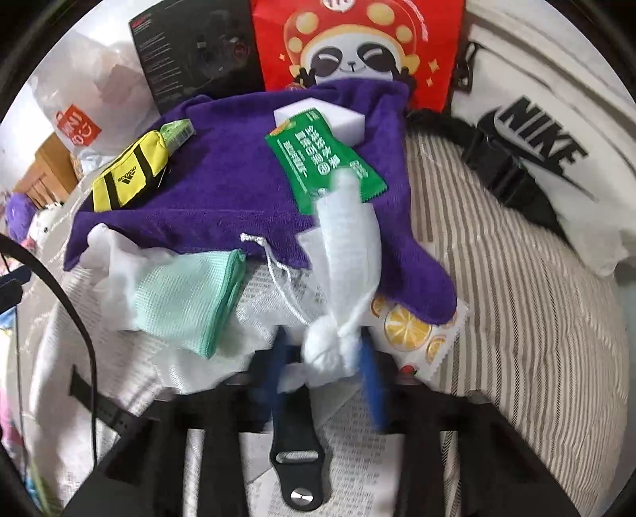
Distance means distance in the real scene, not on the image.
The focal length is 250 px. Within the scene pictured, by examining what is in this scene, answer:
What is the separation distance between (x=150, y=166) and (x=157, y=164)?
0.010 meters

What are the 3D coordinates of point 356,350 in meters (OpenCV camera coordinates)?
(0.015, 0.036, 0.104)

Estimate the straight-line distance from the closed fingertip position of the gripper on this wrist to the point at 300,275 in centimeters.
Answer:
4.1

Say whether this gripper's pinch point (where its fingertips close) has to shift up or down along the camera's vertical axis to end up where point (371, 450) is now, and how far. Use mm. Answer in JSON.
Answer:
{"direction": "down", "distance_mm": 52}

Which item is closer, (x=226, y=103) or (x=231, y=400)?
(x=231, y=400)

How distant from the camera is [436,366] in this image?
0.366 ft

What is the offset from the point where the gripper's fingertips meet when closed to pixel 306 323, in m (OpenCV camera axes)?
(-0.010, -0.007, 0.003)

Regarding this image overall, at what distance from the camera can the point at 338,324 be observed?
0.344 ft

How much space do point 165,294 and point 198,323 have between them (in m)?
0.028

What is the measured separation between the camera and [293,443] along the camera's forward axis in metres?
0.100

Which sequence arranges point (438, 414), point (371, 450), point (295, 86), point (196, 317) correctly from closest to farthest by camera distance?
point (438, 414) → point (371, 450) → point (196, 317) → point (295, 86)

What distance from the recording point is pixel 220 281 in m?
0.139

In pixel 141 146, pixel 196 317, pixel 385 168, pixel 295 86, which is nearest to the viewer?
pixel 196 317

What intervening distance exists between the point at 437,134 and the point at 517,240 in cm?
15.8

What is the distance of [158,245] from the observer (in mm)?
156

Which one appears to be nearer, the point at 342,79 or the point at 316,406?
the point at 316,406

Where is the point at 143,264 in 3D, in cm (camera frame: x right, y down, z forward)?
(-11.1, -0.4, 12.1)

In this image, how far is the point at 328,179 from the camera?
0.505 feet

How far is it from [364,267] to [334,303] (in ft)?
0.065

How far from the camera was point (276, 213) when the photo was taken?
128 mm

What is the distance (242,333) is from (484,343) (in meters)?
0.145

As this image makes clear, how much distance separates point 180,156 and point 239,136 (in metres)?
0.077

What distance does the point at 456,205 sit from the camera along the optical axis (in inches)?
6.96

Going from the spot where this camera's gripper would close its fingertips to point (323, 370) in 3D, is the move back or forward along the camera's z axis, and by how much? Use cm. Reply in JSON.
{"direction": "back", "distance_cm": 2.6}

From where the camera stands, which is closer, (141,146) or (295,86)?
(141,146)

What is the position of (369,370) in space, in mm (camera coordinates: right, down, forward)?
(18, 38, 88)

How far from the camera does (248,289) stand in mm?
146
